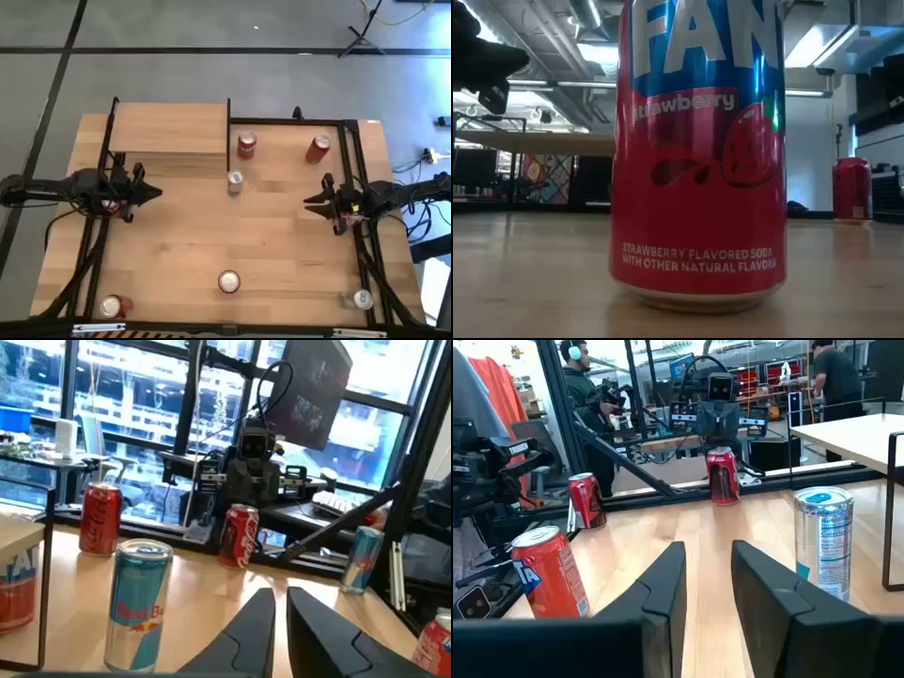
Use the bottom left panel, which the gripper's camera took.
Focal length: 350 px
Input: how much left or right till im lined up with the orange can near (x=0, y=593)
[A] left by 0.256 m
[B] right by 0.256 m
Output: A
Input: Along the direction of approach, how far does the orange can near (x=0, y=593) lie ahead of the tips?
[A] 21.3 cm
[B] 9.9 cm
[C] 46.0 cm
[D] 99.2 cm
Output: A
